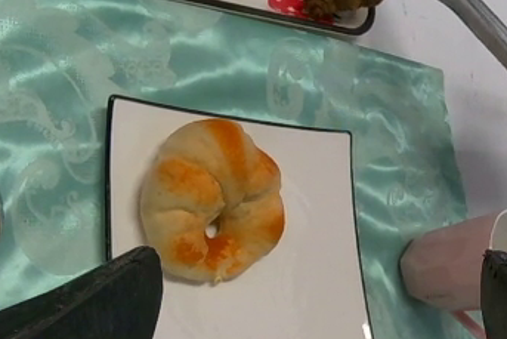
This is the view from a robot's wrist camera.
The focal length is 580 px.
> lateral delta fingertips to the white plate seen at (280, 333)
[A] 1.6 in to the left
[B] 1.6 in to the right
[A] 1.6 in to the left
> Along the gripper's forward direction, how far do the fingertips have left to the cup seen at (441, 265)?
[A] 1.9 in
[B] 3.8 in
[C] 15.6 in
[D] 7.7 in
[D] 7.7 in
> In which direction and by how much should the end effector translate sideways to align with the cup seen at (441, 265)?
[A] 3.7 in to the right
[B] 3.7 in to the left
[A] 3.7 in to the right
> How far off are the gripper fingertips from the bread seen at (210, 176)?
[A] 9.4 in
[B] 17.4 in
[A] 9.4 in
